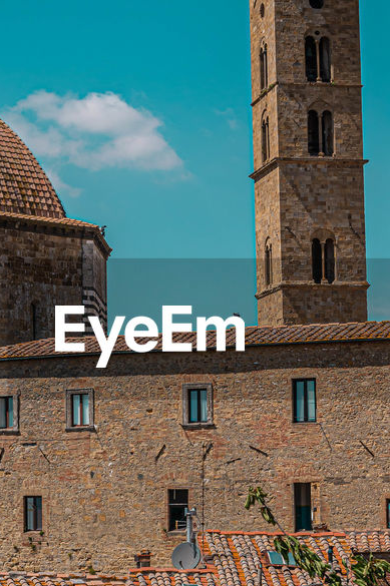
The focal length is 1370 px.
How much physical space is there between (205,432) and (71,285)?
8.15m

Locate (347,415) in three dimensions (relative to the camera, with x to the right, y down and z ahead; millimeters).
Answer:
(3572, 2873, 32248)

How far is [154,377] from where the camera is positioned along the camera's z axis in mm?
33447

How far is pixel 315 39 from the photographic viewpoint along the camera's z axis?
152 feet

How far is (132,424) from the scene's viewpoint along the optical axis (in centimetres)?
3349

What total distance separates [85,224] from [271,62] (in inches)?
414

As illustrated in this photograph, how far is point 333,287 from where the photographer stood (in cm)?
4545

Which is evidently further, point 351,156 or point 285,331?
point 351,156

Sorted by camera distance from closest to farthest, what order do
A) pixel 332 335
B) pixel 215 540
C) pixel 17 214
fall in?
pixel 215 540 < pixel 332 335 < pixel 17 214

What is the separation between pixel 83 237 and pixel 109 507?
30.5ft

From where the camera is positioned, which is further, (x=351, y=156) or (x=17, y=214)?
(x=351, y=156)

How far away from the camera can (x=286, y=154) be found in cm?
4562

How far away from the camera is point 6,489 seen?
3474 centimetres

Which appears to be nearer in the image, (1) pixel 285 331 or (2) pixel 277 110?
(1) pixel 285 331

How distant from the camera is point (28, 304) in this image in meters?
38.1

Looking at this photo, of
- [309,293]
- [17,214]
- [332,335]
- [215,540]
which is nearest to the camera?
[215,540]

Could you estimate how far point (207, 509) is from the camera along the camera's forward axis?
32.9 meters

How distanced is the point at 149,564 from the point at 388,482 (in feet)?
19.5

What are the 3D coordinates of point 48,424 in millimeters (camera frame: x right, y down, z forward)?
(-3666, 3290, 34111)

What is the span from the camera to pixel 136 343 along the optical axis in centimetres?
3382

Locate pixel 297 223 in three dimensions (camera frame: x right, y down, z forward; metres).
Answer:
(3.37, -2.28, 45.42)

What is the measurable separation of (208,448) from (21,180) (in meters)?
11.3

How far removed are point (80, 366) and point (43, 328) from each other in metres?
5.00
